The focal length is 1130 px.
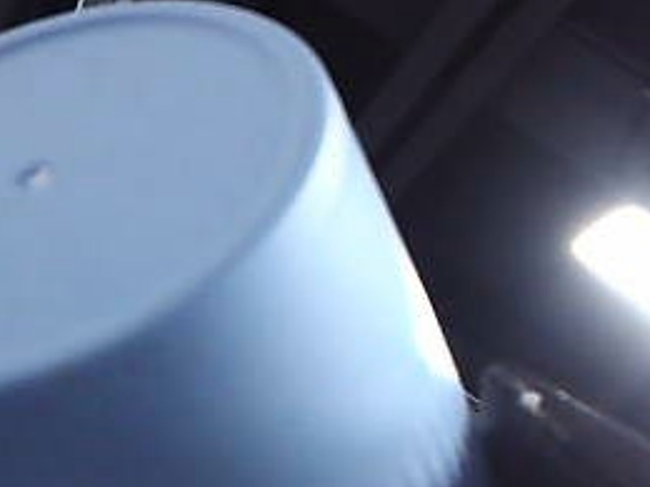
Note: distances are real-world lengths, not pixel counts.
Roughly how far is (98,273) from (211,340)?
1.1 centimetres

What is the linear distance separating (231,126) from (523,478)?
52 mm

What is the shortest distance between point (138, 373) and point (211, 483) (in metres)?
0.01

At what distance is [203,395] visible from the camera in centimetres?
8.9

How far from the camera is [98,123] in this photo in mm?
104

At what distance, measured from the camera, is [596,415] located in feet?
0.40

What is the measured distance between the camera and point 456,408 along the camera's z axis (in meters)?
0.11

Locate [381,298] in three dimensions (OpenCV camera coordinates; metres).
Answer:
(0.005, 0.005, 0.103)

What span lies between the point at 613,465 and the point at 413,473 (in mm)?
19

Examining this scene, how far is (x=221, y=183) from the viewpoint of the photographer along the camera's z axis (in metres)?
0.10

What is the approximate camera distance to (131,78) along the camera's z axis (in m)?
0.11

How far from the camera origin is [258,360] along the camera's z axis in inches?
3.58

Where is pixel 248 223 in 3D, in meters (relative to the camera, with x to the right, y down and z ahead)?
(-0.006, -0.002, 0.091)

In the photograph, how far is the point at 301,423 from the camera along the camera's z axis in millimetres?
95

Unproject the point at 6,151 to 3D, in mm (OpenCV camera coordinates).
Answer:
(-30, -9, 103)

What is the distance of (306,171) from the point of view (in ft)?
0.31
